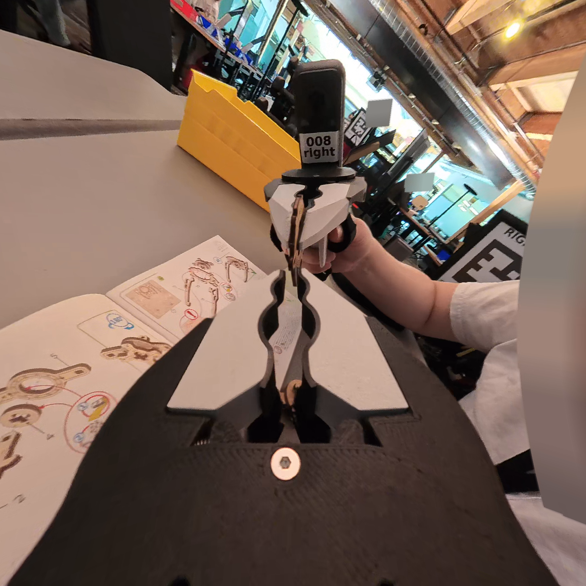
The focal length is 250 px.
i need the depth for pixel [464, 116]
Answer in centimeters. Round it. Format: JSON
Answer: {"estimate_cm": 482}
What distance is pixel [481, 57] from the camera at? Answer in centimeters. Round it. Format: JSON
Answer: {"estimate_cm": 421}
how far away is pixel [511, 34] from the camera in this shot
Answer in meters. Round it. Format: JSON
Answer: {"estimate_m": 3.44}
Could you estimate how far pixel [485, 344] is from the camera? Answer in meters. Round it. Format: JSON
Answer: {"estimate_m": 0.37}
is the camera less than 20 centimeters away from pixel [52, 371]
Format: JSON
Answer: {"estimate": true}
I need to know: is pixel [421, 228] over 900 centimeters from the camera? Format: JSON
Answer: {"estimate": false}
